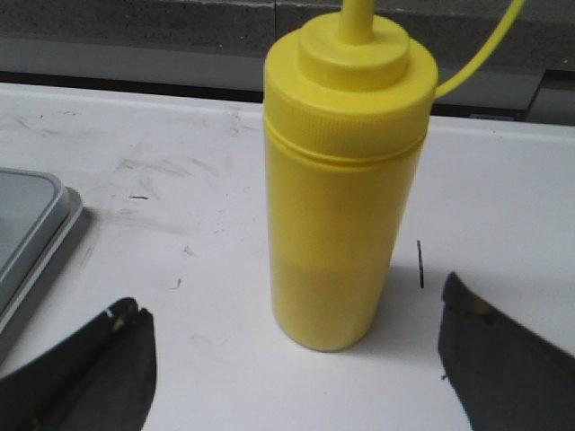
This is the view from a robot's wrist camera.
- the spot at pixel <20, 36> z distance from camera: 15.8 inches
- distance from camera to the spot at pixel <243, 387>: 9.3 inches
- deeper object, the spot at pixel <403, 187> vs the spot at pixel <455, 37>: the spot at pixel <455, 37>
